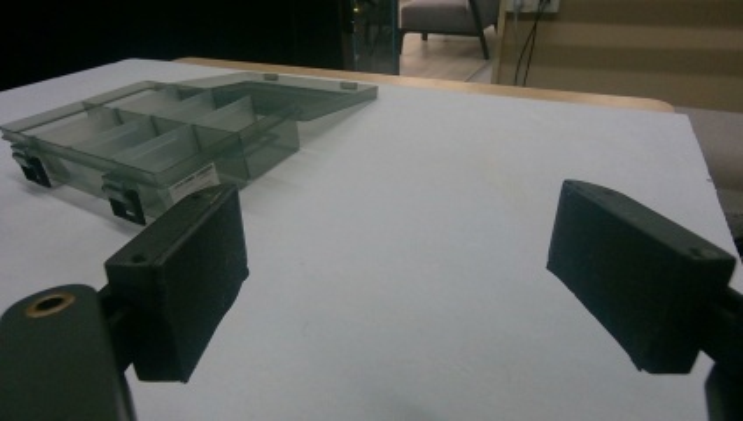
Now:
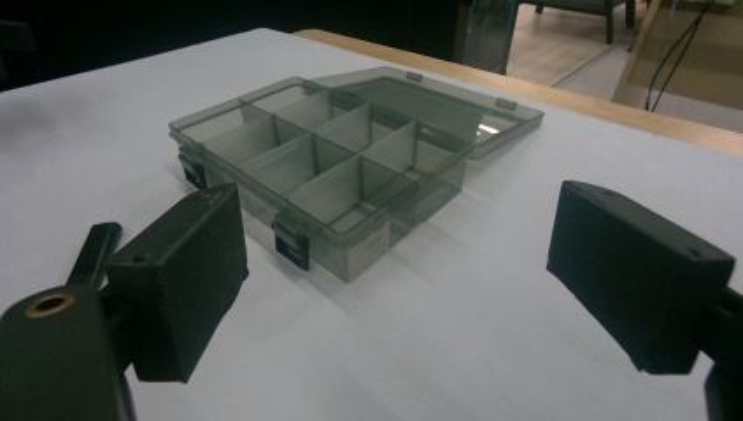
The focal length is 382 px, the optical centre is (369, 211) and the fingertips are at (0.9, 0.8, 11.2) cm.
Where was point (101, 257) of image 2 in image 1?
out of view
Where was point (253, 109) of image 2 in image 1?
[97, 107]
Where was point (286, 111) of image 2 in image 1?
[130, 105]
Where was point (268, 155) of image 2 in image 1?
[104, 135]
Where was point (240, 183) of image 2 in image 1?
[73, 160]
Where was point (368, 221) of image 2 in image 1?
[188, 163]
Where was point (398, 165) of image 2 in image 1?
[231, 128]
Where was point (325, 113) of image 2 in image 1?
[175, 107]
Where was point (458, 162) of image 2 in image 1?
[284, 120]
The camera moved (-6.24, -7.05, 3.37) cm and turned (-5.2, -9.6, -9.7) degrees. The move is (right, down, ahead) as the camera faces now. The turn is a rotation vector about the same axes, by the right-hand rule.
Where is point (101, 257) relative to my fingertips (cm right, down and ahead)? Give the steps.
In image 1: out of view, so can't triangulate
Depth ~ 23.2 cm
Right of the camera ~ -16.5 cm
Down from the camera ~ 2.8 cm
Offset = (right, down, depth) - fingertips = (-16.5, 2.8, 23.2) - (0.9, 0.8, 11.2) = (-17.4, 2.0, 12.0) cm
Would the fingertips close on that exact spot? no
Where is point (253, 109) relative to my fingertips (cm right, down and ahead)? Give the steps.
In image 1: (97, 107)
Lens distortion: small
Corrected for the turn = (97, 107) rotated by (5.2, 9.6, 9.7) degrees = (199, 43)
Disparity in y = 43 - 109 = -66 px
Pixels from centre = 43 - 211 = -168 px
Depth = (focal length * move down - pixels from centre * move ahead) / disparity = (382 * (-7.05) - (-168) * 3.37) / (-66) = (-2693.1 - (-566.16)) / (-66) = -2126.94 / (-66) = 32.2 cm
Right of the camera ~ -9.9 cm
Down from the camera ~ -8.6 cm
Offset = (right, down, depth) - fingertips = (-9.9, -8.6, 32.2) - (0.9, 0.8, 11.2) = (-10.8, -9.4, 21.0) cm
Would the fingertips close on that exact spot? no
